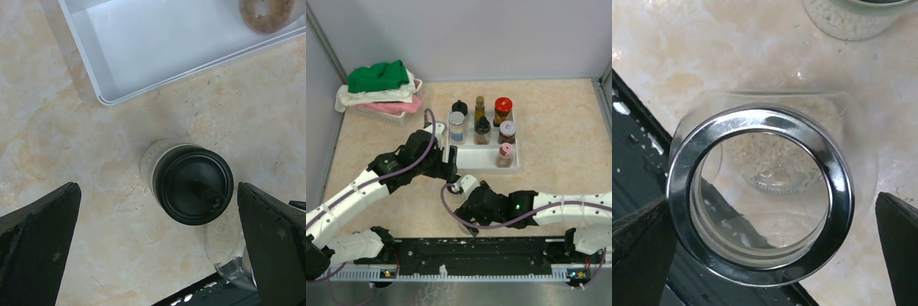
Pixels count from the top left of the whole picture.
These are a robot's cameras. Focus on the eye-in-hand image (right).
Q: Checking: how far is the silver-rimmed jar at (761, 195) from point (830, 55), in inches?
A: Approximately 4.0 inches.
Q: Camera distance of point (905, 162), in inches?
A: Approximately 8.5 inches.
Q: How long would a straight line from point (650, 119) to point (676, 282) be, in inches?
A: Approximately 4.6 inches.
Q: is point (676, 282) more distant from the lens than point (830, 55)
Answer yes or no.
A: Yes.
